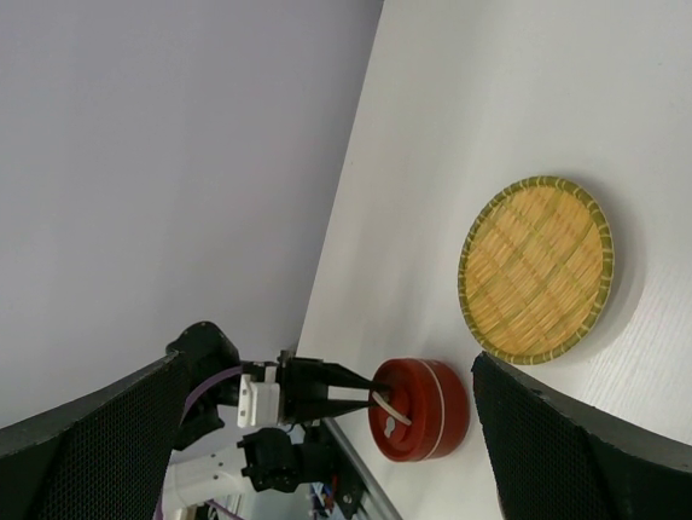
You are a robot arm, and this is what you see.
- Is the bare woven plate at (536, 259) inside 500 mm of the manipulator's finger tips?
- Yep
